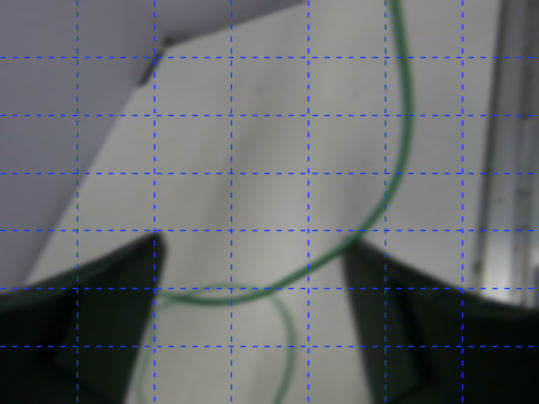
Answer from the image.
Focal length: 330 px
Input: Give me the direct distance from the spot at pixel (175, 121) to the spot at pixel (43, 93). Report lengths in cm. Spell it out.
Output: twenty-six centimetres
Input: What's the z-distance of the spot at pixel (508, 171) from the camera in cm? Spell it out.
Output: twenty-eight centimetres
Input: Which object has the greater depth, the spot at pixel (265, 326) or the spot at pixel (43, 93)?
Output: the spot at pixel (43, 93)
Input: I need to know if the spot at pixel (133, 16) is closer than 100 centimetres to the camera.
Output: yep
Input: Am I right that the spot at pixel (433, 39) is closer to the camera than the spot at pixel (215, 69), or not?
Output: yep
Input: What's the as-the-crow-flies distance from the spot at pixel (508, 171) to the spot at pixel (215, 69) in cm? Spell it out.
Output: fifty centimetres
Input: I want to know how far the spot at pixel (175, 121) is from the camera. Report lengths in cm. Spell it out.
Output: sixty-one centimetres
